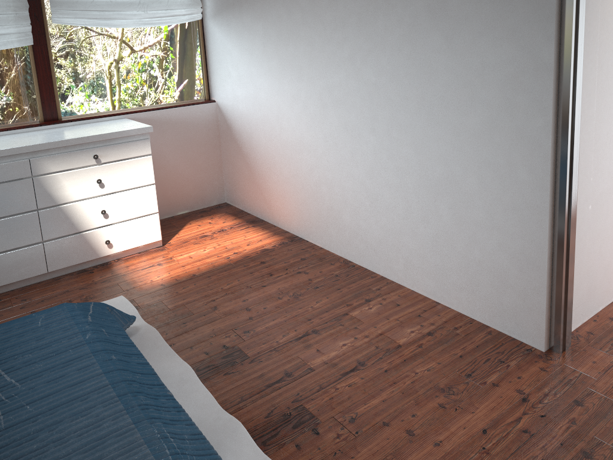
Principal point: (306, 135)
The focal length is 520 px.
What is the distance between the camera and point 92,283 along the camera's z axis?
3.25 meters

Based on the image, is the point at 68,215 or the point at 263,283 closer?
the point at 263,283

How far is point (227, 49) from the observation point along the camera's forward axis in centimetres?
420

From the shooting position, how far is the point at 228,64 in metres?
4.23

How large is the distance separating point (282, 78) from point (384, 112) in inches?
39.3

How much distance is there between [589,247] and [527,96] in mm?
843

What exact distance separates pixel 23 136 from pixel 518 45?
309cm

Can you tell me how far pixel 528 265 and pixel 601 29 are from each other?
1.08m

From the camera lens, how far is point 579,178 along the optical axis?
232 centimetres

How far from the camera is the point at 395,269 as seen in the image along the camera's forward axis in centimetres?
301

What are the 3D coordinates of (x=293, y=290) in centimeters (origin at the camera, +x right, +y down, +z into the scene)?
(-8, 89, 300)

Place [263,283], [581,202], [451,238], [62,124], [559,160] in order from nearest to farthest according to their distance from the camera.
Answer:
[559,160], [581,202], [451,238], [263,283], [62,124]

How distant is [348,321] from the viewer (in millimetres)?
2653

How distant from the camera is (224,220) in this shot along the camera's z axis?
13.8 feet

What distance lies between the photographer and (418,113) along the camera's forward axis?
106 inches

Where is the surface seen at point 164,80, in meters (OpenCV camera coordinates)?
(-1.18, -0.45, 4.34)

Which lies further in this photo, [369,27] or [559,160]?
[369,27]

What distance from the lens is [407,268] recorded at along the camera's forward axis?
2.93 metres

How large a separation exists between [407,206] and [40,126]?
2.64 meters

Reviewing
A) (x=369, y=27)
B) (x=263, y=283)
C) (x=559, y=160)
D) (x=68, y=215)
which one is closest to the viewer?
(x=559, y=160)

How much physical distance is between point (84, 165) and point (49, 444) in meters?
2.06

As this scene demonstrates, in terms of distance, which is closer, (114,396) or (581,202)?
(114,396)

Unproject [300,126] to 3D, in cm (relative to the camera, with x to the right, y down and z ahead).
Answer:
(-4, -6, 355)
